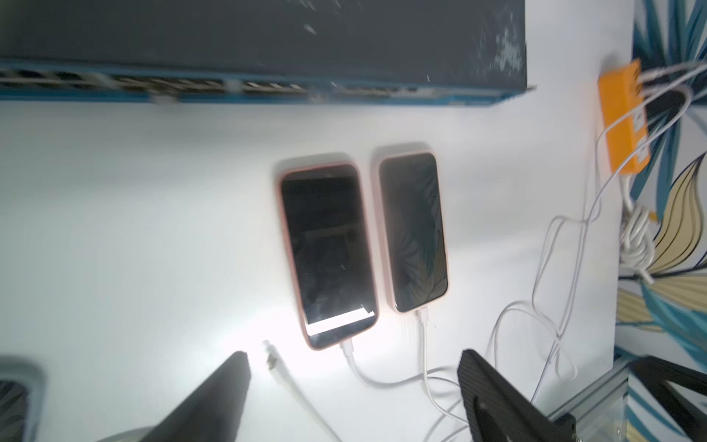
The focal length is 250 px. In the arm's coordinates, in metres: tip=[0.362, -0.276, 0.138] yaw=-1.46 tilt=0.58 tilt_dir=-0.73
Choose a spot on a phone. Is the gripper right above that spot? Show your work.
Phone: pixel (320, 192)
Spot straight below the gripper: (285, 269)
Gap right in the image ≈ 0.029 m
Gap up in the image ≈ 0.061 m
Image right, in the arm's axes = (cos(yaw), sin(yaw)) = (cos(-1.46), sin(-1.46)) = (0.111, -0.994)
Image up, in the arm's axes = (-sin(yaw), cos(yaw)) = (0.994, 0.111)
Move = gap right × image right + gap up × image up = 0.029 × (0.111, -0.994) + 0.061 × (0.994, 0.111) = (0.064, -0.022) m
Goal = tip + move = (0.362, -0.276) + (0.064, -0.022) = (0.426, -0.298) m
Distance to move = √(0.064² + (-0.022)²) = 0.068 m
Lined up (within 0.02 m)? 0.068 ≥ 0.02, so no
